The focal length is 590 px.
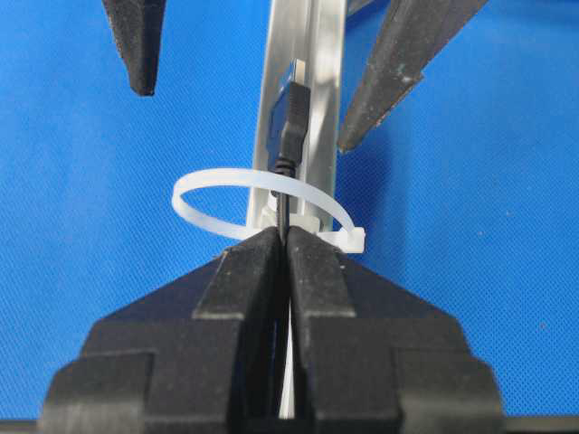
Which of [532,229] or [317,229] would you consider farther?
[532,229]

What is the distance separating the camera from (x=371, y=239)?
0.227m

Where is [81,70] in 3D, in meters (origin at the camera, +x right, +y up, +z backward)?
(-0.086, 0.065, -0.247)

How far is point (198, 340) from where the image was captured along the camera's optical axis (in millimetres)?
76

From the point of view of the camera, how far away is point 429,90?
252 millimetres

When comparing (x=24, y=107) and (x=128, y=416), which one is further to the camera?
(x=24, y=107)

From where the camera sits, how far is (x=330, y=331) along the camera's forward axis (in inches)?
3.14

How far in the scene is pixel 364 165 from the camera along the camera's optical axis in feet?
0.781

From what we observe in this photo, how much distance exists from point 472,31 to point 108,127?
165 mm

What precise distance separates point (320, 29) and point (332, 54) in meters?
0.013

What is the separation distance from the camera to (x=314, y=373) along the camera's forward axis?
0.072 m

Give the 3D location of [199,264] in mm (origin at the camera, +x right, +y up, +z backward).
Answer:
(-32, -15, -219)

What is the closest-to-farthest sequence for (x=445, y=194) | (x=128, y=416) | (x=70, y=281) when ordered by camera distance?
1. (x=128, y=416)
2. (x=70, y=281)
3. (x=445, y=194)

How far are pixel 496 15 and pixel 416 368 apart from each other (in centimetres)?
24.0

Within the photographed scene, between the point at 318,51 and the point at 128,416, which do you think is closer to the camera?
the point at 128,416

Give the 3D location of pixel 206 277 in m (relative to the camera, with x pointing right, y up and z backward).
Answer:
(-0.015, -0.010, -0.109)

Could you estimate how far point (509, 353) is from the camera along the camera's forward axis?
214 millimetres

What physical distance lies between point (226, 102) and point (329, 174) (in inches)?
2.59

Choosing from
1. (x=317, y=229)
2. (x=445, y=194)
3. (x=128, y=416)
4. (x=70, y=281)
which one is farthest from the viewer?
(x=445, y=194)

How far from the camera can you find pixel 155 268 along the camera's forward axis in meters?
0.218

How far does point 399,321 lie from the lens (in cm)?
8.2

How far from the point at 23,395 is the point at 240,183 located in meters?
0.117

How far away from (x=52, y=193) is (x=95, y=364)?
17.2cm
